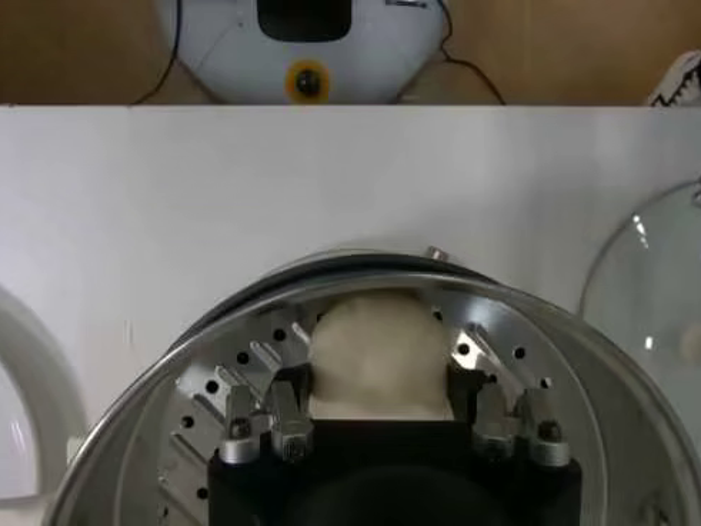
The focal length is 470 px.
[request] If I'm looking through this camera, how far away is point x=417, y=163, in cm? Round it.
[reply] 40cm.
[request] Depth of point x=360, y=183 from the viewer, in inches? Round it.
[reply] 16in.
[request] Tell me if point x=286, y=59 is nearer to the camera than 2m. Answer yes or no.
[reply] Yes.
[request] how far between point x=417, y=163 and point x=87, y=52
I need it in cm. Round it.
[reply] 101cm.
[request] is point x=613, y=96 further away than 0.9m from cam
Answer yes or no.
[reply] Yes.
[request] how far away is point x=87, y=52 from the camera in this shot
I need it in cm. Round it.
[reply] 107cm.
